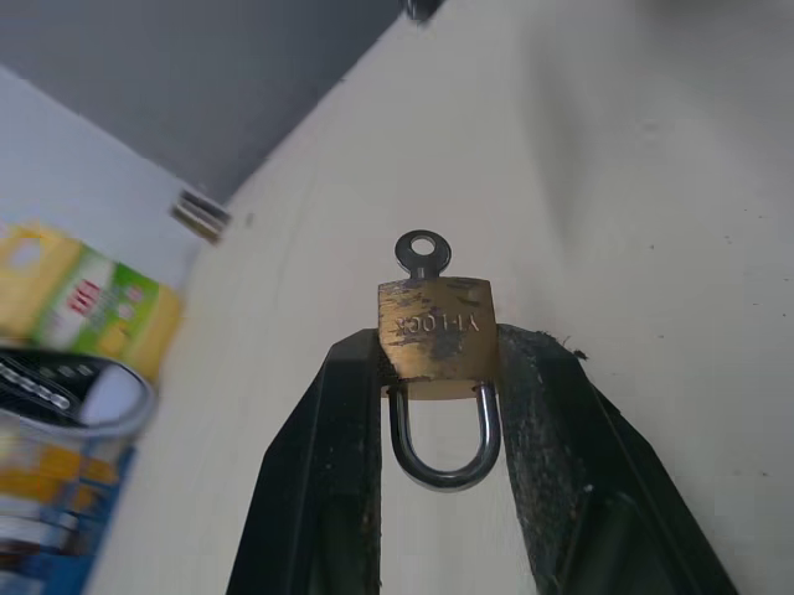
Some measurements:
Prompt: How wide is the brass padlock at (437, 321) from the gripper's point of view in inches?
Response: 0.8 in

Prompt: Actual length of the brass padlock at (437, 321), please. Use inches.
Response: 2.2 in

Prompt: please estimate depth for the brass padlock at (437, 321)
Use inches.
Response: 3.7 in

